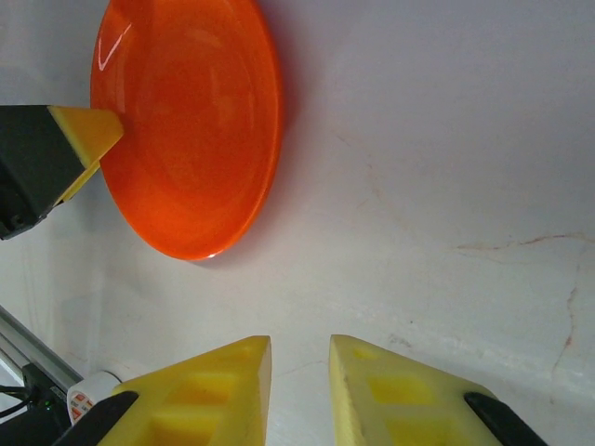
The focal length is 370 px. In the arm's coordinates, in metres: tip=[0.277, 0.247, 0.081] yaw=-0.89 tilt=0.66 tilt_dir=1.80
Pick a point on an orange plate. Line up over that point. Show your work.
Orange plate: pixel (187, 69)
Spot straight below the gripper: (396, 280)
Gap right in the picture ≈ -0.116 m
Gap up in the picture ≈ 0.094 m
Picture right, in the arm's axes = (cos(yaw), sin(yaw)) = (cos(-0.89), sin(-0.89)) = (0.629, -0.777)
Picture up, in the arm's axes = (-sin(yaw), cos(yaw)) = (0.777, 0.629)
Move = gap right · picture right + gap up · picture up = -0.116 · (0.629, -0.777) + 0.094 · (0.777, 0.629) = (0.000, 0.149) m
Target = tip + move = (0.277, 0.247) + (0.000, 0.149) = (0.277, 0.396) m
Distance to move = √(0.000² + 0.149²) = 0.149 m
Lined up to begin with (within 0.02 m)? 0.149 ≥ 0.02, so no
